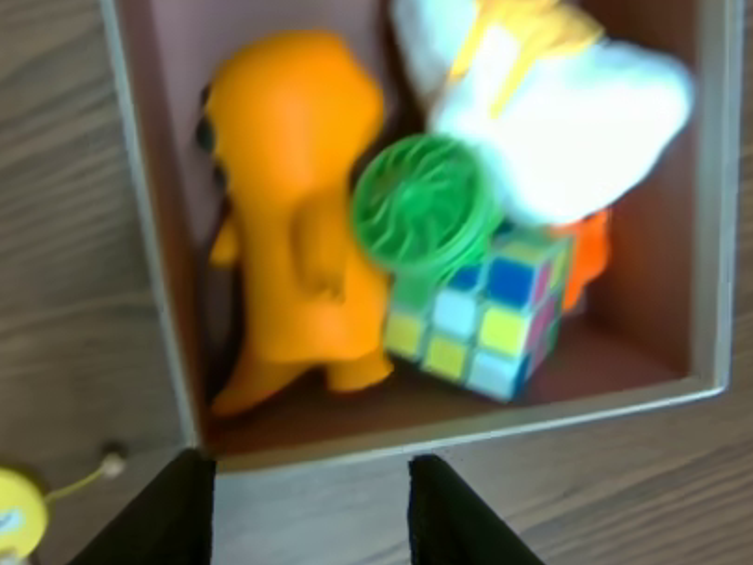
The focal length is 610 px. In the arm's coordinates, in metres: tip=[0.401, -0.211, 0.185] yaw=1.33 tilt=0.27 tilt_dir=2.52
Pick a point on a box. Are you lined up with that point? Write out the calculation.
Box: at (149, 205)
Where the gripper would land: (276, 281)
Offset right in the picture ≈ -0.040 m
Offset up in the picture ≈ 0.031 m
Picture right, in the arm's axes = (cos(yaw), sin(yaw)) = (cos(1.33), sin(1.33)) = (0.238, 0.971)
Picture up, in the arm's axes = (-sin(yaw), cos(yaw)) = (-0.971, 0.238)
Move = offset right × picture right + offset up × picture up = -0.040 × (0.238, 0.971) + 0.031 × (-0.971, 0.238) = (-0.040, -0.031) m
New position = tip + move = (0.401, -0.211) + (-0.040, -0.031) = (0.361, -0.242) m
Distance to move = √((-0.040)² + (-0.031)²) = 0.051 m
Lined up (within 0.02 m)? 0.051 ≥ 0.02, so no
